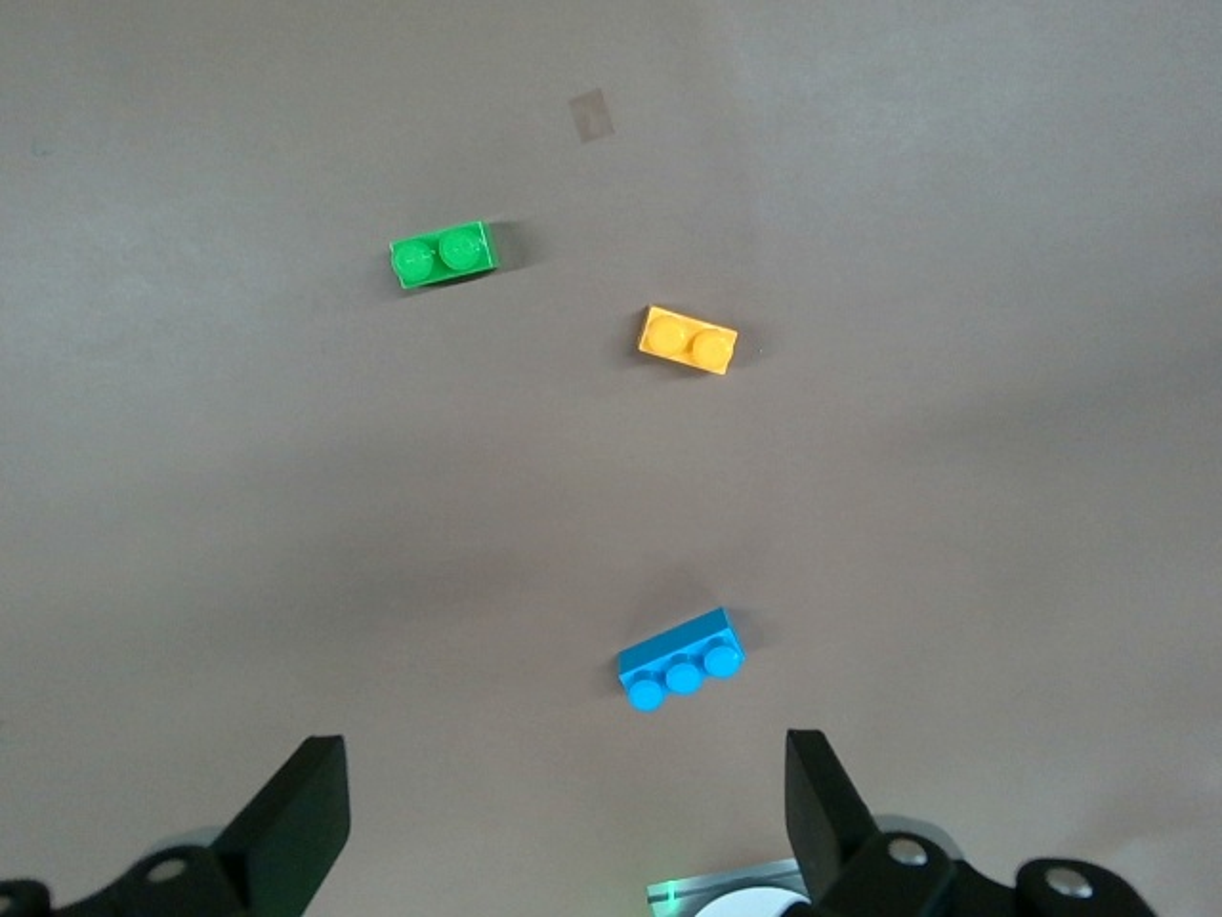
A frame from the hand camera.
(1) Need depth of the green two-stud brick at (451, 253) from the camera. Tell me briefly.
Solution: 470 mm from the camera.
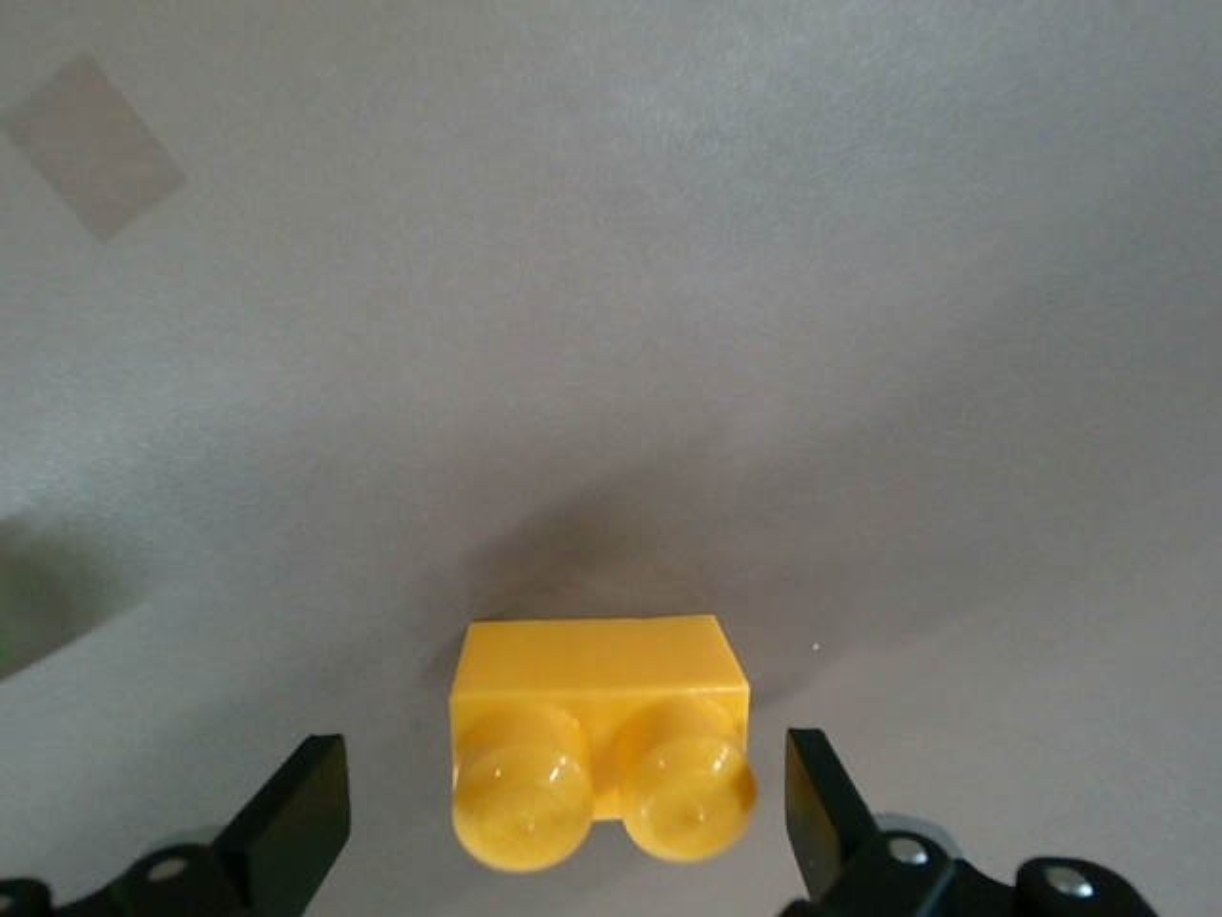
(2) Need depth of the yellow block at (613, 717) from the camera. Tell me briefly.
Solution: 153 mm from the camera.
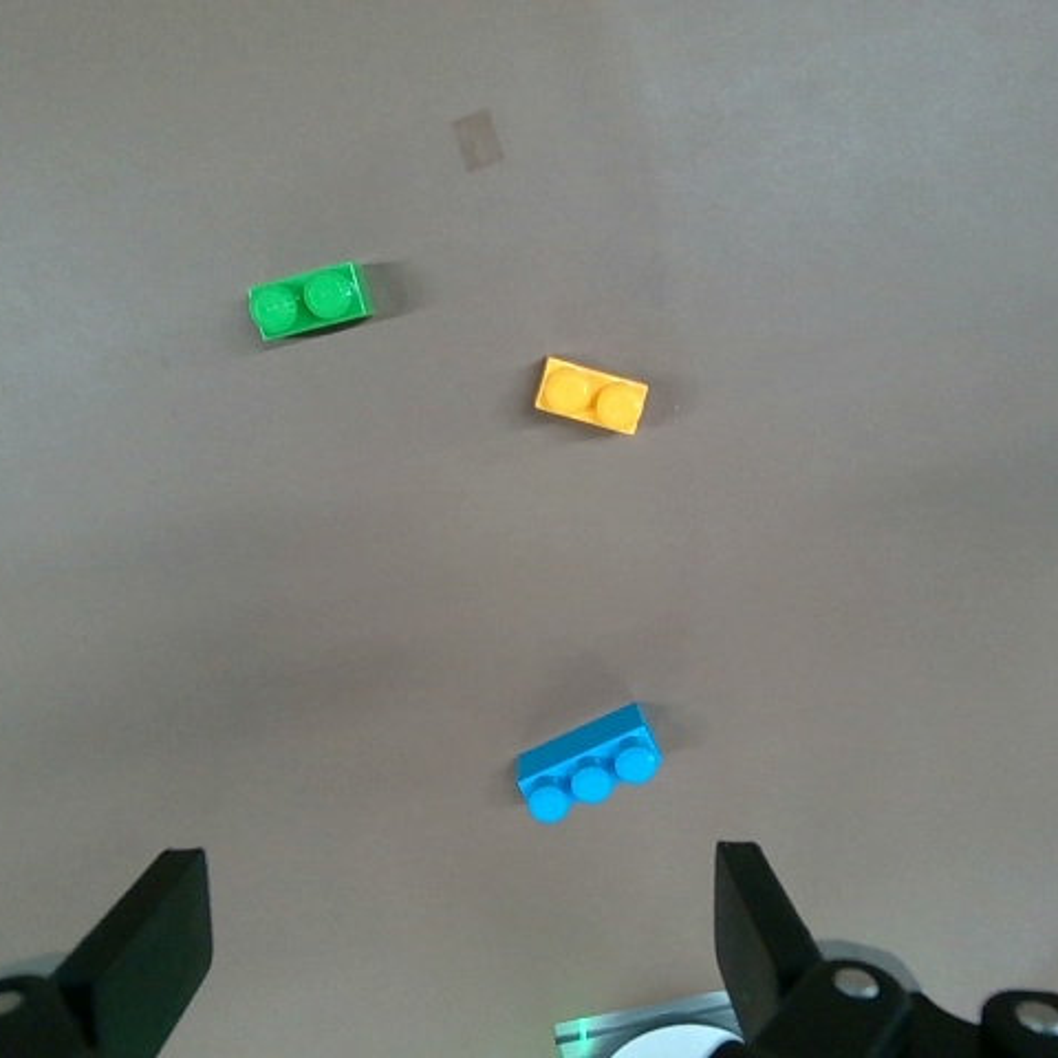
(3) Need depth of the yellow block at (585, 395) from the camera. Tell me briefly.
Solution: 501 mm from the camera.
